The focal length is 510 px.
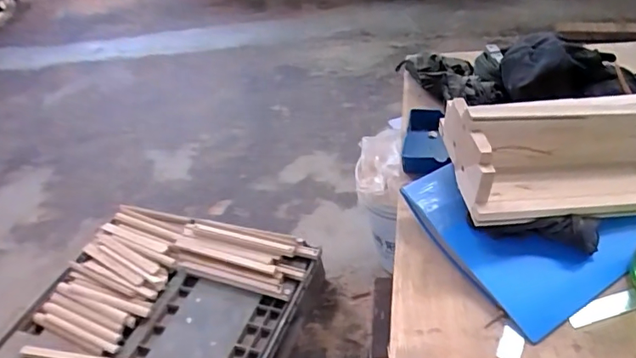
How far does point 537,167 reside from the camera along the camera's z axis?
75.0cm

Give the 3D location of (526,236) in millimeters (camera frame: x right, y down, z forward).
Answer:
(302, 84, 706)

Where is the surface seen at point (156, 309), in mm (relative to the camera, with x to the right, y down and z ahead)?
(-440, 362, 1531)

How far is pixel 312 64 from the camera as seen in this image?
8.322 feet

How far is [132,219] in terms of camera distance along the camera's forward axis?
5.788ft

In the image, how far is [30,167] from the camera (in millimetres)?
2250

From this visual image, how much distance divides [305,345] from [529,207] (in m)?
1.029

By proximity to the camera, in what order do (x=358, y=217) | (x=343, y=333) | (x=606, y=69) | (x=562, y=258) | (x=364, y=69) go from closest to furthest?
(x=562, y=258)
(x=606, y=69)
(x=343, y=333)
(x=358, y=217)
(x=364, y=69)

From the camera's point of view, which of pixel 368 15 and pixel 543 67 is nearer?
pixel 543 67

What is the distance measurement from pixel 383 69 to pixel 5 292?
1.718m

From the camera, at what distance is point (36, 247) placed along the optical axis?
194.9 centimetres

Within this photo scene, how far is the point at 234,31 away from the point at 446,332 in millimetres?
2391

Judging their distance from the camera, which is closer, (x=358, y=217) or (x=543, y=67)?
(x=543, y=67)

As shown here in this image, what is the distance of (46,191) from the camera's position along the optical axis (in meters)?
2.109

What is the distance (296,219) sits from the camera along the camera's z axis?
1.905 meters

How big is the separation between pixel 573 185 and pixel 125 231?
1.407 meters

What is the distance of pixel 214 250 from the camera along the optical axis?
161.9 centimetres

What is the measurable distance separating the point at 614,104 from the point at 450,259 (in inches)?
13.70

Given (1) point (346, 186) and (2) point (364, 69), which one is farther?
(2) point (364, 69)

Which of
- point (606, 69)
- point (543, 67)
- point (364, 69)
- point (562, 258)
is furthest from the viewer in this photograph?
point (364, 69)

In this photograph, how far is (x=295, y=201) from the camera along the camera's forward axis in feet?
6.615

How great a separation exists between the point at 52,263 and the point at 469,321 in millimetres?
1642

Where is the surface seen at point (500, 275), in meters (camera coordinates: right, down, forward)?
(0.261, 0.137, 0.703)
